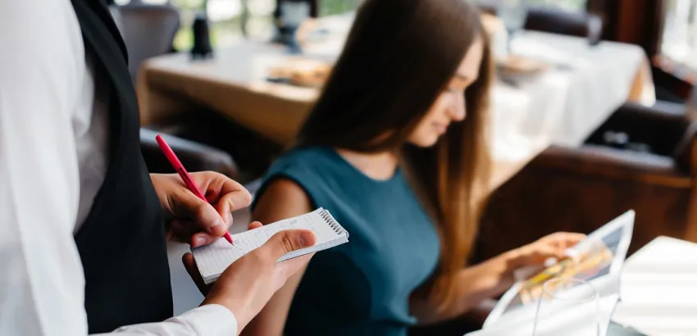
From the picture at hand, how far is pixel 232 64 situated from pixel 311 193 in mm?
1542

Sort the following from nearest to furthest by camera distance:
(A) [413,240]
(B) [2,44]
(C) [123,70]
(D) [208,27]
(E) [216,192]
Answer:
(B) [2,44] < (C) [123,70] < (E) [216,192] < (A) [413,240] < (D) [208,27]

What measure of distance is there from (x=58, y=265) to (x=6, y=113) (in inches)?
4.3

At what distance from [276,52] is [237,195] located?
1.98m

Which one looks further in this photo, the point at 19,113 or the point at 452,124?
the point at 452,124

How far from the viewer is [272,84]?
221 centimetres

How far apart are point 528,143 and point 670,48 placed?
2.05 metres

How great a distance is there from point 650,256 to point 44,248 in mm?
929

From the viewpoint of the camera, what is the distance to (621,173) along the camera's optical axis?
183cm

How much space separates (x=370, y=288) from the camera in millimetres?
1048

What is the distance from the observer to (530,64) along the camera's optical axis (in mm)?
2361

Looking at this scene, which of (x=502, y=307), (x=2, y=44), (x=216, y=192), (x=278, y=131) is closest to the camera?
(x=2, y=44)

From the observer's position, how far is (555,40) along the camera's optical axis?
294cm

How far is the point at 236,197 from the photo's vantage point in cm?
75

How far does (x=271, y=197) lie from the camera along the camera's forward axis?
989mm

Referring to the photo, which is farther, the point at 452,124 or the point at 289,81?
the point at 289,81

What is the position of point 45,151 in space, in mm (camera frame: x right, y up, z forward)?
(-192, 11, 445)

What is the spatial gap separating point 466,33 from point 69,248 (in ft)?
2.66

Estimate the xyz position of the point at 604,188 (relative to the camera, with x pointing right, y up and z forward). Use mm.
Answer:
(684, -56, 1871)

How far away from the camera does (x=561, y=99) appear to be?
228 cm

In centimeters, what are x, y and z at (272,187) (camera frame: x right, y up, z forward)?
(-11, -3, 100)

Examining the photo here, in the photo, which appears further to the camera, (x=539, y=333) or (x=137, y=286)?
(x=539, y=333)

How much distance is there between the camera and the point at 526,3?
3.72m
